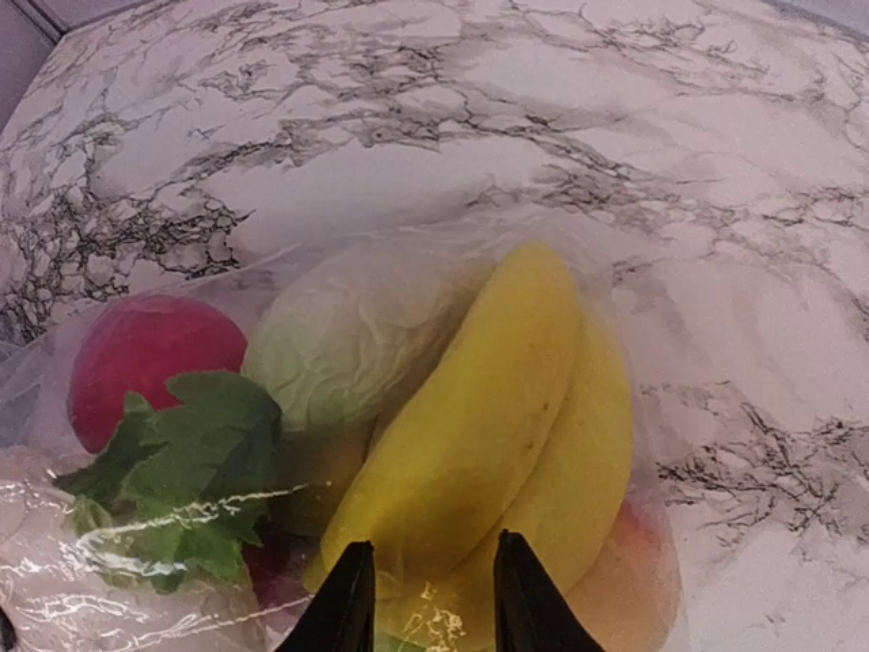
How far do the fingertips need to slide left or right to match up with the red apple at (145, 340)? A rough figure will do.
99 mm left, approximately.
quick one: wrist camera frame, up or down for the fingers to point at the red apple at (145, 340)
Shift up.
Approach-axis distance from fingertips to the red apple at (145, 340), please. A rough figure will do.
Roughly 65 mm.
